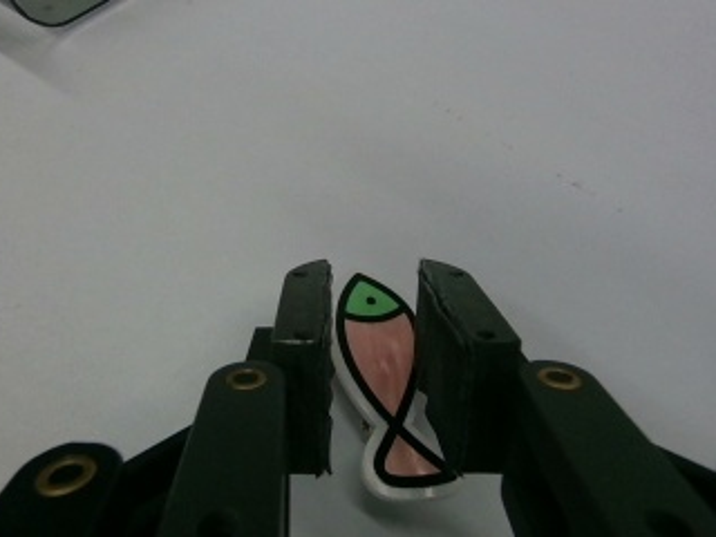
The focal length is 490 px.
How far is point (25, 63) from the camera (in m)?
0.16
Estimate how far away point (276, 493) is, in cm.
5.0
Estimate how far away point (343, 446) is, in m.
0.11
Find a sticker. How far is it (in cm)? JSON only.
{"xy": [408, 475], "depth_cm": 9.2}
